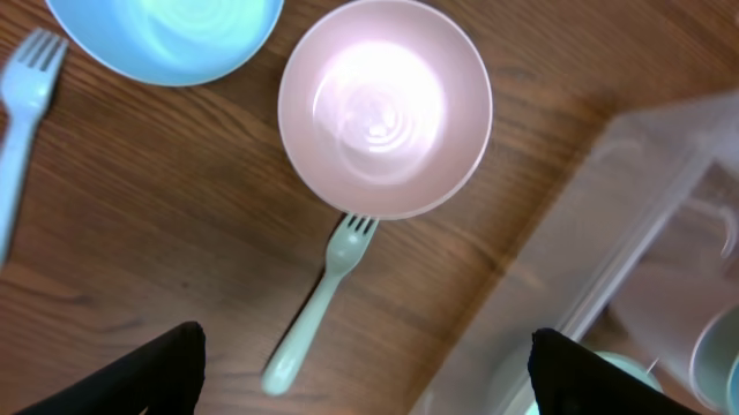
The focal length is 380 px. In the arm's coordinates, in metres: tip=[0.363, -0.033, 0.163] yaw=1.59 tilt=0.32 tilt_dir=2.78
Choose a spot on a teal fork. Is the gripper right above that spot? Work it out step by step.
Teal fork: at (352, 234)
Going straight down, the gripper lands at: (339, 217)
Offset right in the picture ≈ 0.009 m
Offset up in the picture ≈ -0.011 m
Picture right, in the arm's axes = (cos(yaw), sin(yaw)) = (cos(1.59), sin(1.59)) = (-0.019, 1.000)
Picture up, in the arm's axes = (-sin(yaw), cos(yaw)) = (-1.000, -0.019)
Move = offset right · picture right + offset up · picture up = 0.009 · (-0.019, 1.000) + (-0.011) · (-1.000, -0.019) = (0.011, 0.009) m
Target = tip + move = (0.363, -0.033) + (0.011, 0.009) = (0.374, -0.024) m
Length of the move = √(0.011² + 0.009²) = 0.014 m
Lined up (within 0.02 m)? 0.014 < 0.02, so yes
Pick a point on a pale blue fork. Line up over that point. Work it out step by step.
Pale blue fork: at (35, 62)
Going straight down, the gripper lands at: (339, 217)
Offset right in the picture ≈ -0.180 m
Offset up in the picture ≈ 0.095 m
Picture right, in the arm's axes = (cos(yaw), sin(yaw)) = (cos(1.59), sin(1.59)) = (-0.019, 1.000)
Picture up, in the arm's axes = (-sin(yaw), cos(yaw)) = (-1.000, -0.019)
Move = offset right · picture right + offset up · picture up = -0.180 · (-0.019, 1.000) + 0.095 · (-1.000, -0.019) = (-0.092, -0.182) m
Target = tip + move = (0.363, -0.033) + (-0.092, -0.182) = (0.271, -0.215) m
Length of the move = √((-0.092)² + (-0.182)²) = 0.204 m
Lined up before moving (within 0.02 m)? 0.204 ≥ 0.02, so no
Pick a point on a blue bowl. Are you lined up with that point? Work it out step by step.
Blue bowl: at (170, 42)
Going straight down, the gripper lands at: (339, 217)
Offset right in the picture ≈ -0.104 m
Offset up in the picture ≈ 0.111 m
Picture right, in the arm's axes = (cos(yaw), sin(yaw)) = (cos(1.59), sin(1.59)) = (-0.019, 1.000)
Picture up, in the arm's axes = (-sin(yaw), cos(yaw)) = (-1.000, -0.019)
Move = offset right · picture right + offset up · picture up = -0.104 · (-0.019, 1.000) + 0.111 · (-1.000, -0.019) = (-0.109, -0.106) m
Target = tip + move = (0.363, -0.033) + (-0.109, -0.106) = (0.254, -0.139) m
Length of the move = √((-0.109)² + (-0.106)²) = 0.152 m
Lined up (within 0.02 m)? 0.152 ≥ 0.02, so no
